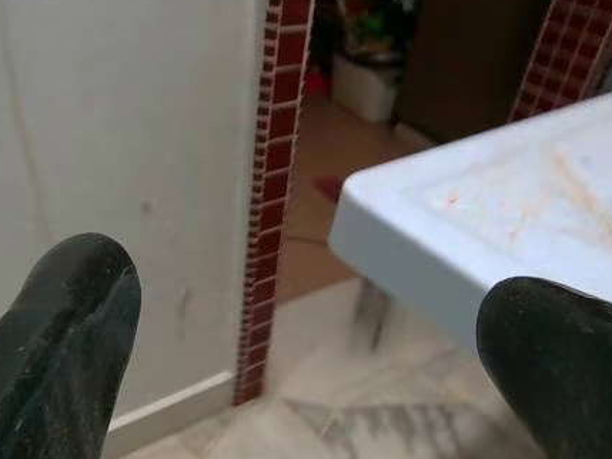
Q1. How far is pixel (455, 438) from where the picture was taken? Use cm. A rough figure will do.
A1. 111 centimeters.

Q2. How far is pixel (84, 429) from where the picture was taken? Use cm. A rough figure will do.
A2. 7 centimeters.

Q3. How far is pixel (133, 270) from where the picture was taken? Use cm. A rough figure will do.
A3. 10 centimeters.

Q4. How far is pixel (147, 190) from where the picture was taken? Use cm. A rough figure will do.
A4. 78 centimeters.

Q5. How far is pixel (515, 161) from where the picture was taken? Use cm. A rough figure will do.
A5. 42 centimeters.

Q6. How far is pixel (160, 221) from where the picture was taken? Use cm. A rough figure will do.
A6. 82 centimeters.

